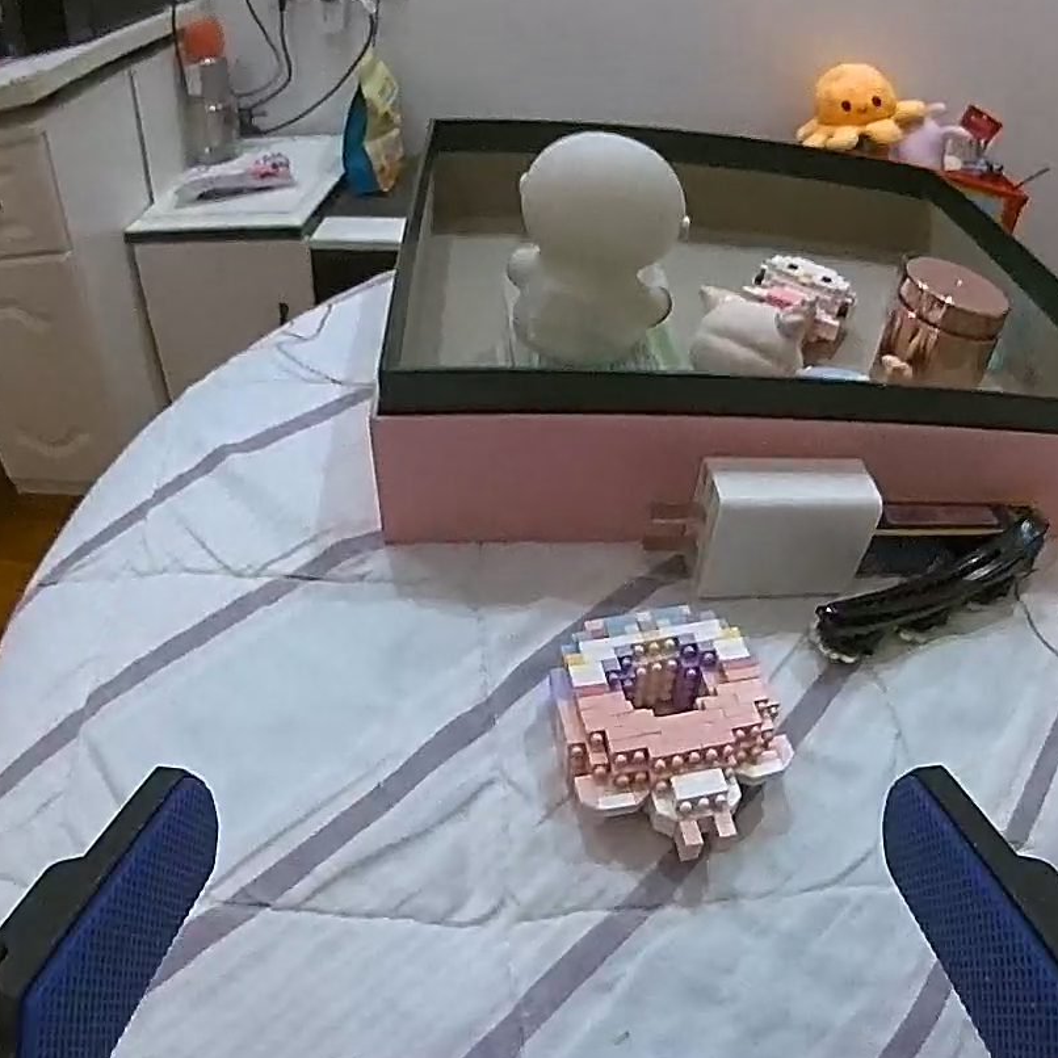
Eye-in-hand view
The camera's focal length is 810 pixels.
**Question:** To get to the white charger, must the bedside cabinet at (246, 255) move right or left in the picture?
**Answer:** right

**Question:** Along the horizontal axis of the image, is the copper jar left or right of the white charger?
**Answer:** right

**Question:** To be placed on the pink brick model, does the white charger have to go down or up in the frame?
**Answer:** down

